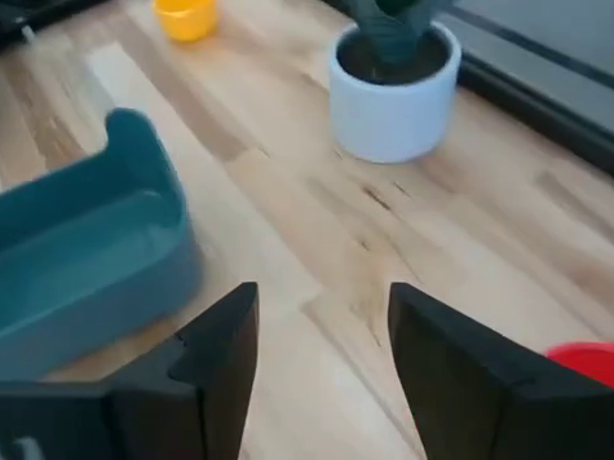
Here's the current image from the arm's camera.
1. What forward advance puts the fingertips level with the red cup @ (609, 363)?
7.2 cm
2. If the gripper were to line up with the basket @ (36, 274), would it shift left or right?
left
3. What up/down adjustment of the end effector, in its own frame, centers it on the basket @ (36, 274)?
down: 9.0 cm
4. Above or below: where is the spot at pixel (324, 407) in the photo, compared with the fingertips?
below
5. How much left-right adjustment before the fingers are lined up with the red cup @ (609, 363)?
right: 14.7 cm
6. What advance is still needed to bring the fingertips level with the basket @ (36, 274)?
19.4 cm
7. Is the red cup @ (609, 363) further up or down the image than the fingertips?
down
